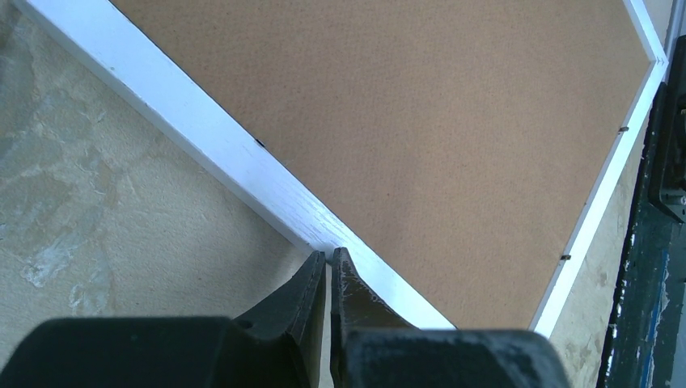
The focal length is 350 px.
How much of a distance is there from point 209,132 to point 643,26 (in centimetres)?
36.9

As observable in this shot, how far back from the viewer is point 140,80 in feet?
0.387

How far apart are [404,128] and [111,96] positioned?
0.423ft

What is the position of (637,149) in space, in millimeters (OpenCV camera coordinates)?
(286, -48, 339)

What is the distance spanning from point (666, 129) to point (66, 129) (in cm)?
48.8

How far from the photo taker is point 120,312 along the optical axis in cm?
13.4

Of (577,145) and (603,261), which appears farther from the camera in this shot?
(603,261)

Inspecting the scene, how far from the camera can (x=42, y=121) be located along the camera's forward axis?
0.406ft

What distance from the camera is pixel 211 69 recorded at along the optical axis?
133mm

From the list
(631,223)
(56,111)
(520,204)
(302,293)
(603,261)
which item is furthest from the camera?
(631,223)

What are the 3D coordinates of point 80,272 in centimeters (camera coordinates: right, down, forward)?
(-10.0, 2.8, 12.8)

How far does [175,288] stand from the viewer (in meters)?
0.143

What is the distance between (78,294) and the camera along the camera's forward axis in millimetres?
128

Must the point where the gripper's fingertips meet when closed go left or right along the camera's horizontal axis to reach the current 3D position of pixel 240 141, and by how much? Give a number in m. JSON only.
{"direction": "left", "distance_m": 0.034}

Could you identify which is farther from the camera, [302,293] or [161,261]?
[161,261]

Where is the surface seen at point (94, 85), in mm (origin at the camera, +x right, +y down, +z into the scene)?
(-97, -43, 131)

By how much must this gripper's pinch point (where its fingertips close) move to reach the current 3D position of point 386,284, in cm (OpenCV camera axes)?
(2.6, 1.7, 1.9)

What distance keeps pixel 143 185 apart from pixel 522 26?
239 millimetres

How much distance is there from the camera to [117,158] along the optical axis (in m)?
0.134

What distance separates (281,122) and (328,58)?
0.038 meters

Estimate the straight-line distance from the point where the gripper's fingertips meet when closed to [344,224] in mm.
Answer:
16

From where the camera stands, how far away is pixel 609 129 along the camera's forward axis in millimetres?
275

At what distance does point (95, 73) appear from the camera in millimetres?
130

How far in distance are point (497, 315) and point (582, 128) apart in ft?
0.513

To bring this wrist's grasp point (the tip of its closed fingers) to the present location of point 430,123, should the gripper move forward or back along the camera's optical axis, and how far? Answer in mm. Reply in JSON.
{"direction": "forward", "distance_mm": 38}

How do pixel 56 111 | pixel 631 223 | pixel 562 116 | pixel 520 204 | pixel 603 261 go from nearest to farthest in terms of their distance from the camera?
1. pixel 56 111
2. pixel 520 204
3. pixel 562 116
4. pixel 603 261
5. pixel 631 223
